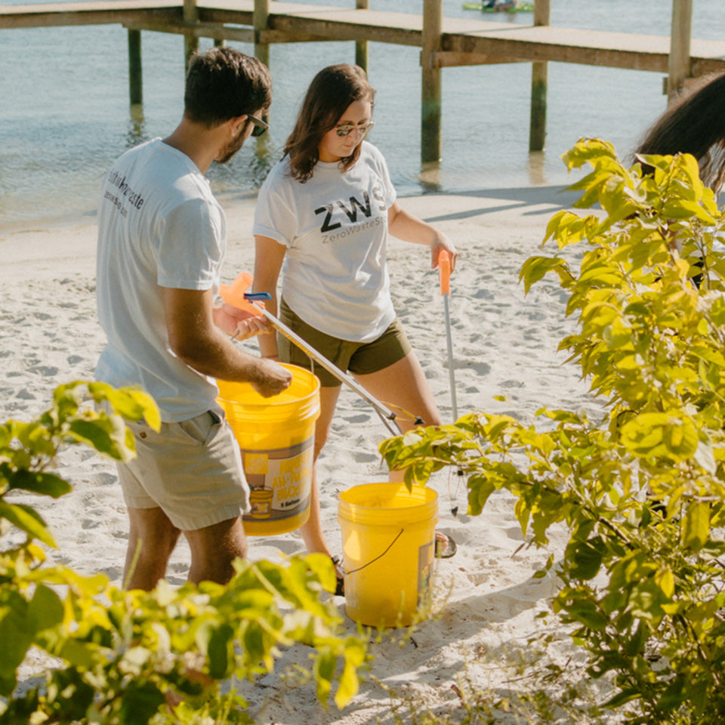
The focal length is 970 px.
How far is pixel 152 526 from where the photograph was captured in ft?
8.35

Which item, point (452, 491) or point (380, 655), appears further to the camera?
point (452, 491)

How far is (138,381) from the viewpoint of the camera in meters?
2.41

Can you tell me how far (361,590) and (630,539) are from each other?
1.42 metres

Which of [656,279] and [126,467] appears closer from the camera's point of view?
[656,279]

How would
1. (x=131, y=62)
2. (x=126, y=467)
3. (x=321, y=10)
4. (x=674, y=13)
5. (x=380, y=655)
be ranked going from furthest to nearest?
(x=131, y=62)
(x=321, y=10)
(x=674, y=13)
(x=380, y=655)
(x=126, y=467)

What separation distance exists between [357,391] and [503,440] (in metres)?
1.22

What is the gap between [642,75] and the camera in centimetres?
3009

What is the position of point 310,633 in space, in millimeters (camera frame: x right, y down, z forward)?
(-56, 294, 1053)

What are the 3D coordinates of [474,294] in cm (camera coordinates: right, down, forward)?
(80, -48, 695)

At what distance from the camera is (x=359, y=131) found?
321 centimetres

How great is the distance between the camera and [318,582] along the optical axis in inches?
44.2

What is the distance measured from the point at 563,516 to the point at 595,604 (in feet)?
0.64

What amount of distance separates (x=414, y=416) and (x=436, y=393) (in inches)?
75.3

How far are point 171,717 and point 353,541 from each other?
5.58 feet

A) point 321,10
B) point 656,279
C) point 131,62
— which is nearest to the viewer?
point 656,279

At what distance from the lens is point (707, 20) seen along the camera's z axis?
1799 inches

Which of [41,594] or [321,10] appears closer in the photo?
[41,594]

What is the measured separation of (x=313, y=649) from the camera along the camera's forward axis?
3.08 m

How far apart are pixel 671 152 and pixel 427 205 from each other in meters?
7.74

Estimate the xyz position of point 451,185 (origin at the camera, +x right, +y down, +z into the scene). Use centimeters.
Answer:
(129, -255, 1397)

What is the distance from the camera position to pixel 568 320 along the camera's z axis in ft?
20.8

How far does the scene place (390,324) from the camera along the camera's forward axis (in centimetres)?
348
